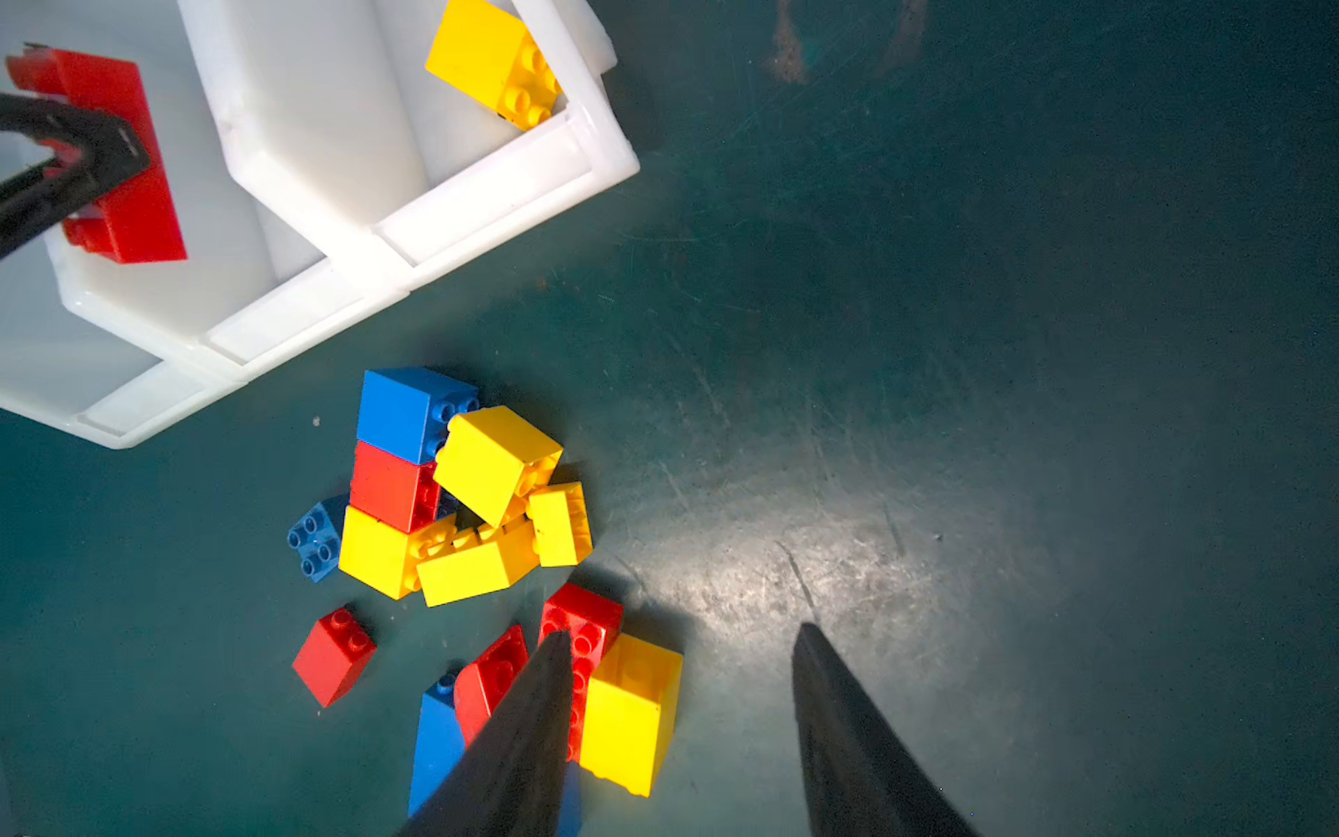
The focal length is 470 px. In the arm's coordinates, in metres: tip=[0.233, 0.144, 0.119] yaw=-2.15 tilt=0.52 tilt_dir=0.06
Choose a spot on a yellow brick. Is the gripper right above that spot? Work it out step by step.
Yellow brick: pixel (495, 457)
Going straight down, the gripper lands at: (749, 504)
Error right in the picture ≈ -0.104 m
Error up in the picture ≈ 0.018 m
Picture right, in the arm's axes = (cos(yaw), sin(yaw)) = (cos(-2.15), sin(-2.15)) = (-0.547, -0.837)
Picture up, in the arm's axes = (-sin(yaw), cos(yaw)) = (0.837, -0.547)
Move = error right × picture right + error up × picture up = -0.104 × (-0.547, -0.837) + 0.018 × (0.837, -0.547) = (0.072, 0.077) m
New position = tip + move = (0.233, 0.144) + (0.072, 0.077) = (0.305, 0.221) m
Distance to move = √(0.072² + 0.077²) = 0.105 m
Lined up (within 0.02 m)? 0.105 ≥ 0.02, so no
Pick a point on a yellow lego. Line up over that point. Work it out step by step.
Yellow lego: pixel (634, 681)
Going straight down, the gripper lands at: (749, 504)
Error right in the picture ≈ -0.043 m
Error up in the picture ≈ -0.069 m
Picture right, in the arm's axes = (cos(yaw), sin(yaw)) = (cos(-2.15), sin(-2.15)) = (-0.547, -0.837)
Picture up, in the arm's axes = (-sin(yaw), cos(yaw)) = (0.837, -0.547)
Move = error right × picture right + error up × picture up = -0.043 × (-0.547, -0.837) + (-0.069) × (0.837, -0.547) = (-0.034, 0.074) m
New position = tip + move = (0.233, 0.144) + (-0.034, 0.074) = (0.199, 0.218) m
Distance to move = √((-0.034)² + 0.074²) = 0.081 m
Lined up before the move (within 0.02 m)? 0.081 ≥ 0.02, so no
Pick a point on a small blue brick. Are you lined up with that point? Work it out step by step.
Small blue brick: pixel (411, 399)
Going straight down, the gripper lands at: (749, 504)
Error right in the picture ≈ -0.148 m
Error up in the picture ≈ 0.040 m
Picture right, in the arm's axes = (cos(yaw), sin(yaw)) = (cos(-2.15), sin(-2.15)) = (-0.547, -0.837)
Picture up, in the arm's axes = (-sin(yaw), cos(yaw)) = (0.837, -0.547)
Move = error right × picture right + error up × picture up = -0.148 × (-0.547, -0.837) + 0.040 × (0.837, -0.547) = (0.114, 0.102) m
New position = tip + move = (0.233, 0.144) + (0.114, 0.102) = (0.347, 0.246) m
Distance to move = √(0.114² + 0.102²) = 0.153 m
Lined up (within 0.02 m)? 0.153 ≥ 0.02, so no
